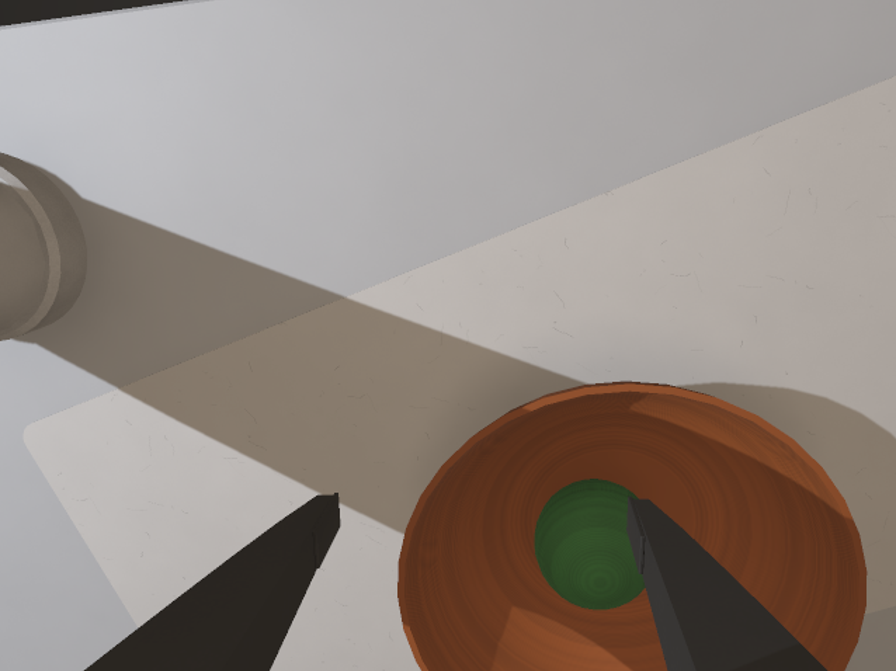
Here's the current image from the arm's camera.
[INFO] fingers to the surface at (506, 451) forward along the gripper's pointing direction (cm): 13
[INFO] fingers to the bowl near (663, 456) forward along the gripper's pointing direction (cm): 14
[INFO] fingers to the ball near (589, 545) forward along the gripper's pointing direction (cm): 9
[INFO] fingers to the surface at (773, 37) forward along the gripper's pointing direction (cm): 14
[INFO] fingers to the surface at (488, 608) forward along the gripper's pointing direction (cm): 13
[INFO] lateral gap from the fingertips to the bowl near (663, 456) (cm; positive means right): 8
